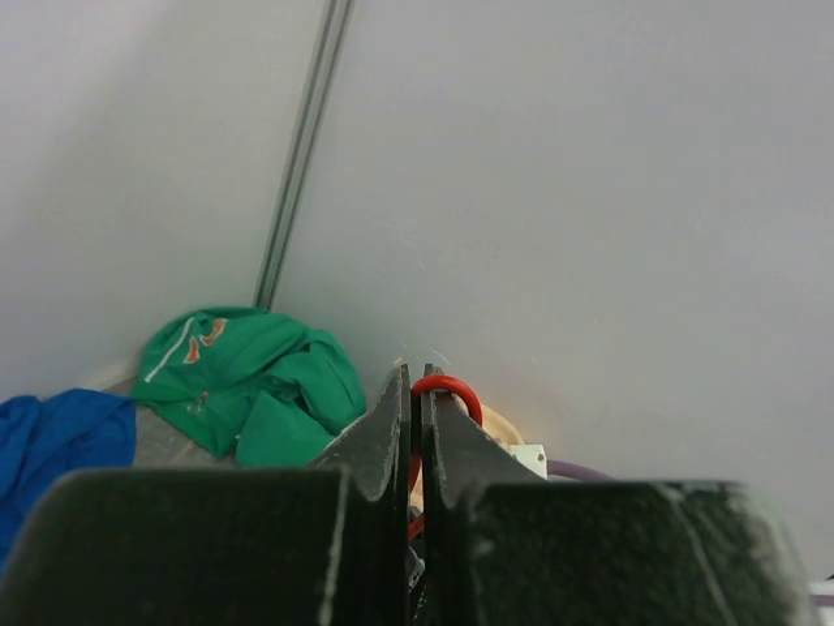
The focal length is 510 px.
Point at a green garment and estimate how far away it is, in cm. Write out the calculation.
Location: (265, 384)
Edges: (224, 454), (282, 314)
Span in pixels = √((282 − 224)² + (454 − 314)²) = 152 px
Actual span ≈ 21.9 cm
Depth = focal length × actual span / span in pixels = 510 × 21.9 / 152 = 73.5 cm
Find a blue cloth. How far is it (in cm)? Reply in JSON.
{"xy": [80, 429], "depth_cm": 66.8}
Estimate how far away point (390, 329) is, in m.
0.875
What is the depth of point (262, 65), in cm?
68.2
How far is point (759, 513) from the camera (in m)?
0.033
